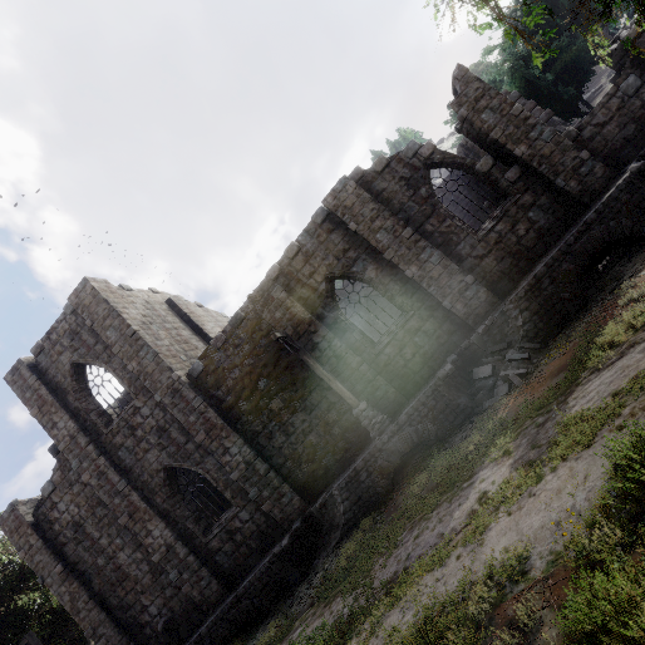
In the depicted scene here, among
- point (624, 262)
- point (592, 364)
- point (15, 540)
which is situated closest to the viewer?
point (592, 364)

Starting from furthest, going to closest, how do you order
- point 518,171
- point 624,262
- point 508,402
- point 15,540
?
point 15,540
point 518,171
point 624,262
point 508,402

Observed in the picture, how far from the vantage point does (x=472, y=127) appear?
13894 mm

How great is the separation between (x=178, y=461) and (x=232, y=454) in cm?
246

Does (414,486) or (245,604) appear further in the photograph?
(245,604)

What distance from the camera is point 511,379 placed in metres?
11.0

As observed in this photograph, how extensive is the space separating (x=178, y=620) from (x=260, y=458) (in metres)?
7.60

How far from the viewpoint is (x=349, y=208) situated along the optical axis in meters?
14.4

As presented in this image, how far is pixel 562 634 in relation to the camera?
4.07m

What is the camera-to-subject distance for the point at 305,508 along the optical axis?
14834 mm

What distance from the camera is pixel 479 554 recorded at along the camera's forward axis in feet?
21.1

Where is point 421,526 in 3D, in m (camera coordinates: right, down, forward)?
(2.15, 4.46, 8.92)

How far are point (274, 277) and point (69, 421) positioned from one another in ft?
34.4

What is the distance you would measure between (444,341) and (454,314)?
1029mm

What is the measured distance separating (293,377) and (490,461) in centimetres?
817

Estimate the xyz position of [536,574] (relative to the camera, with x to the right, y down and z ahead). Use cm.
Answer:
(276, 324, 528)

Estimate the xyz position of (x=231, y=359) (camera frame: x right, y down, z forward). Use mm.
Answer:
(-3560, 1432, 15709)

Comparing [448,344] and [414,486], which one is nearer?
[414,486]

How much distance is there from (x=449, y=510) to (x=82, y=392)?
1560cm

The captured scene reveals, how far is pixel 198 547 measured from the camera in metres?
16.0

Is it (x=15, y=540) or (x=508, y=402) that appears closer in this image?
(x=508, y=402)

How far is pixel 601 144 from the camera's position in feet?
43.1

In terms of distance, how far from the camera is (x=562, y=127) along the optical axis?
63.4ft
